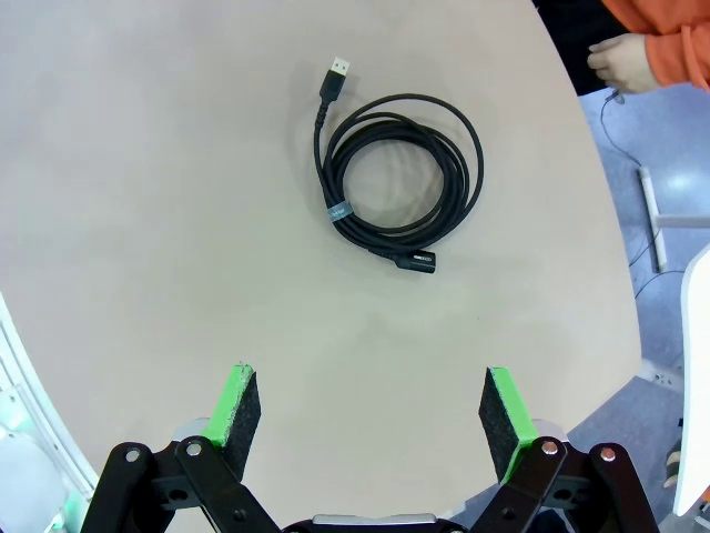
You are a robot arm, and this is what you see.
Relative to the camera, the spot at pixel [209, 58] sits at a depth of 0.283 meters.
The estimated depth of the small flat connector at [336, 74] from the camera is 0.279 meters.
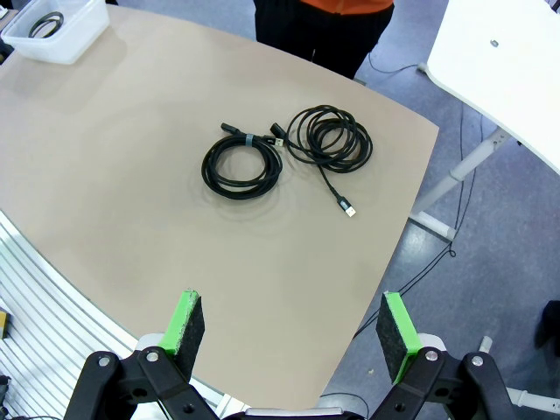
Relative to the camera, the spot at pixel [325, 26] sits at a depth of 0.718 meters.
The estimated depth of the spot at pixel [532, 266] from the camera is 1.372 meters.
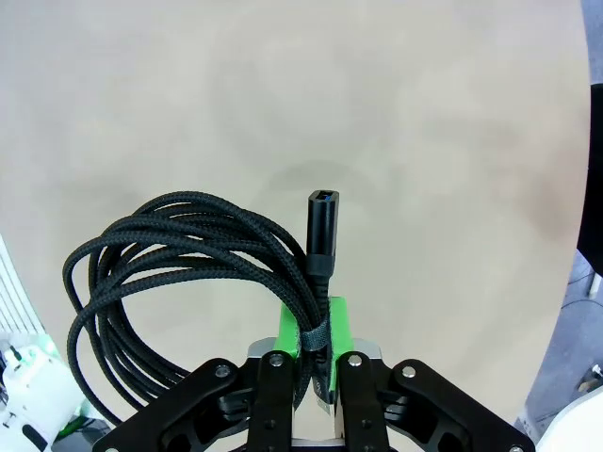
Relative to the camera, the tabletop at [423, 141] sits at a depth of 0.238 meters.
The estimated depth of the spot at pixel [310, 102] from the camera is 0.227 meters.
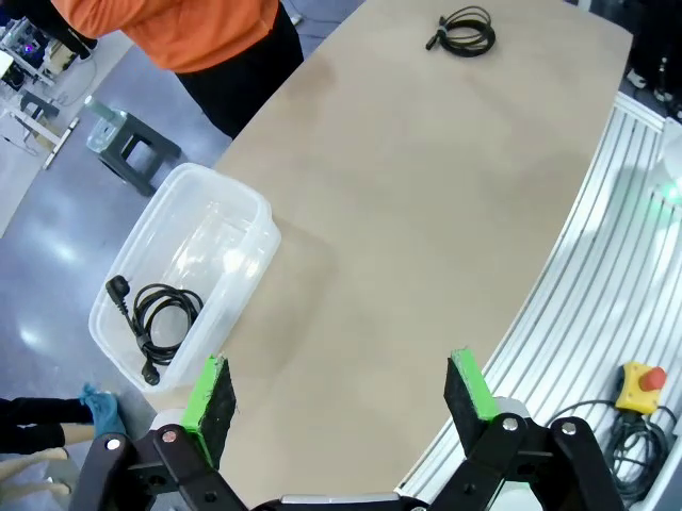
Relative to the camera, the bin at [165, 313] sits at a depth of 0.620 meters.
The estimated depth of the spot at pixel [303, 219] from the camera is 0.628 meters.
